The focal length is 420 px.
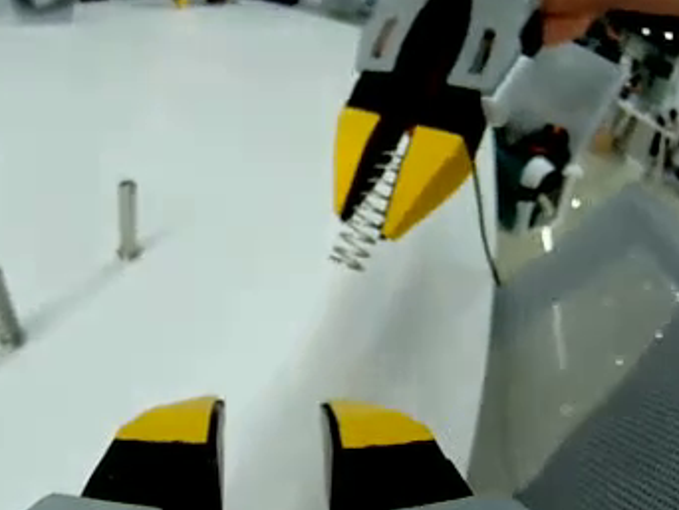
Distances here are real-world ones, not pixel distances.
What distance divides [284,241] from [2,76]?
1.669ft

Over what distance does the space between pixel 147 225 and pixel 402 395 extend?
219 millimetres

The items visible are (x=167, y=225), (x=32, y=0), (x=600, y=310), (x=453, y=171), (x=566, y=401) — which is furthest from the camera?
(x=32, y=0)

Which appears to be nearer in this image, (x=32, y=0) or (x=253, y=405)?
(x=253, y=405)

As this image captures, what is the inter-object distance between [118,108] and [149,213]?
0.726ft

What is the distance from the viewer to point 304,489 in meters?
0.187

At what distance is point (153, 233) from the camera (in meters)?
0.292

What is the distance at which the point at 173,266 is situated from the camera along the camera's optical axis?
27.4 cm

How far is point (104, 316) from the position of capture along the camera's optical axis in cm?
22.3

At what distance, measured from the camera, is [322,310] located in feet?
0.936

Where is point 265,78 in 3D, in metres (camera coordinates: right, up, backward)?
(-0.119, 0.295, -0.653)

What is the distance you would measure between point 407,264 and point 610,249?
0.561 ft

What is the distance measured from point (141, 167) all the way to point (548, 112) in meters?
1.153

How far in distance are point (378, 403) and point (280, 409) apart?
58 mm

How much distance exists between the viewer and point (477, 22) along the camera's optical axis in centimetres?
16.1

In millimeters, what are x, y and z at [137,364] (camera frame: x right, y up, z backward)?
(-108, -63, -208)

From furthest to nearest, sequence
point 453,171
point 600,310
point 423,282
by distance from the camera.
point 423,282
point 600,310
point 453,171

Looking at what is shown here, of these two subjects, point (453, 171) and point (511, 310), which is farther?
point (511, 310)

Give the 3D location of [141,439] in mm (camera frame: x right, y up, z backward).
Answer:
(-42, -43, -80)

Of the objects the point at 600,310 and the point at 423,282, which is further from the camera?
the point at 423,282

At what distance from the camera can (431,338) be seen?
29.4 centimetres

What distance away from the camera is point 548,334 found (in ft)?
0.960

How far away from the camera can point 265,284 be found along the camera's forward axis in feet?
0.946
